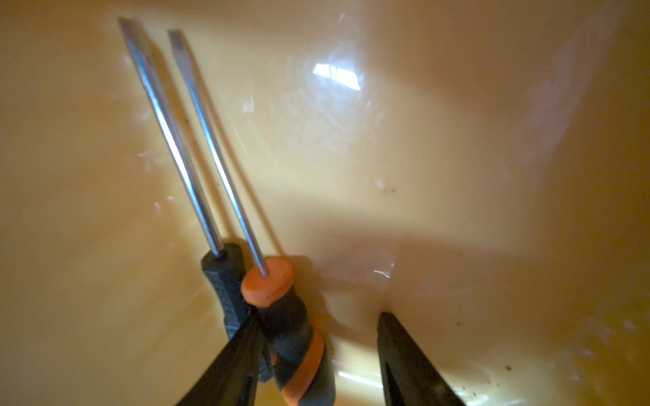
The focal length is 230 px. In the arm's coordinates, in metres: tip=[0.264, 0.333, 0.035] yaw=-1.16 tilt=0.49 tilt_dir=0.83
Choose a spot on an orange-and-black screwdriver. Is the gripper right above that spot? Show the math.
Orange-and-black screwdriver: at (293, 337)
Spot straight below the gripper: (323, 323)
Error right in the picture ≈ -0.009 m
Error up in the picture ≈ 0.000 m
Picture right, in the arm's axes = (cos(yaw), sin(yaw)) = (cos(-1.16), sin(-1.16)) = (0.399, -0.917)
Picture up, in the arm's axes = (-sin(yaw), cos(yaw)) = (0.917, 0.399)
Move = error right × picture right + error up × picture up = -0.009 × (0.399, -0.917) + 0.000 × (0.917, 0.399) = (-0.004, 0.008) m
New position = tip + move = (0.264, 0.333) + (-0.004, 0.008) = (0.260, 0.341) m
Distance to move = √((-0.004)² + 0.008²) = 0.009 m
Lined up (within 0.02 m)? 0.009 < 0.02, so yes
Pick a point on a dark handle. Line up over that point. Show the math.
Dark handle: at (225, 277)
Spot straight below the gripper: (323, 323)
Error right in the picture ≈ -0.035 m
Error up in the picture ≈ 0.022 m
Picture right, in the arm's axes = (cos(yaw), sin(yaw)) = (cos(-1.16), sin(-1.16)) = (0.399, -0.917)
Picture up, in the arm's axes = (-sin(yaw), cos(yaw)) = (0.917, 0.399)
Move = error right × picture right + error up × picture up = -0.035 × (0.399, -0.917) + 0.022 × (0.917, 0.399) = (0.006, 0.041) m
New position = tip + move = (0.264, 0.333) + (0.006, 0.041) = (0.270, 0.374) m
Distance to move = √(0.006² + 0.041²) = 0.041 m
Lined up already (within 0.02 m)? 0.041 ≥ 0.02, so no
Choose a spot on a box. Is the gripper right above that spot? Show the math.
Box: at (439, 148)
Spot straight below the gripper: (323, 323)
Error right in the picture ≈ 0.039 m
Error up in the picture ≈ 0.064 m
Picture right, in the arm's axes = (cos(yaw), sin(yaw)) = (cos(-1.16), sin(-1.16)) = (0.399, -0.917)
Picture up, in the arm's axes = (-sin(yaw), cos(yaw)) = (0.917, 0.399)
Move = error right × picture right + error up × picture up = 0.039 × (0.399, -0.917) + 0.064 × (0.917, 0.399) = (0.074, -0.010) m
New position = tip + move = (0.264, 0.333) + (0.074, -0.010) = (0.338, 0.323) m
Distance to move = √(0.074² + (-0.010)²) = 0.075 m
Lined up (within 0.02 m)? 0.075 ≥ 0.02, so no
